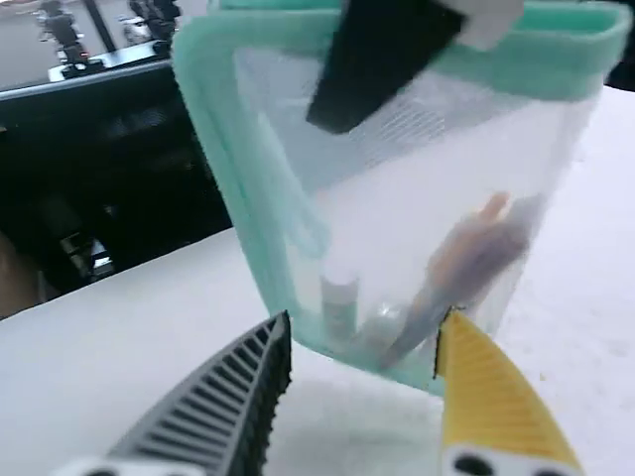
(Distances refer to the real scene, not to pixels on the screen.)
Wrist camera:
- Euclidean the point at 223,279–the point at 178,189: 212mm
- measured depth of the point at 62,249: 1488mm
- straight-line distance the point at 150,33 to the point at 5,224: 634mm
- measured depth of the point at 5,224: 1195mm
